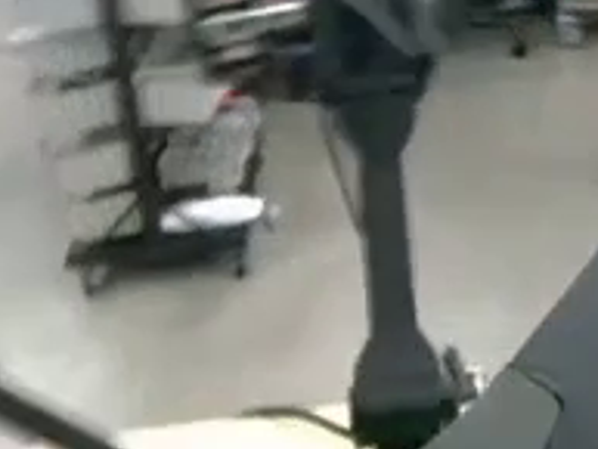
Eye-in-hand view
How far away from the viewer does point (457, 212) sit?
It's about 3180 mm away.
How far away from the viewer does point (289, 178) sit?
It's about 3524 mm away.
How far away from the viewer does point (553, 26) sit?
It's about 4565 mm away.
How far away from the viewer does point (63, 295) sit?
It's about 3008 mm away.
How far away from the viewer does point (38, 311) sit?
It's about 2960 mm away.
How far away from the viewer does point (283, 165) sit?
It's about 3608 mm away.
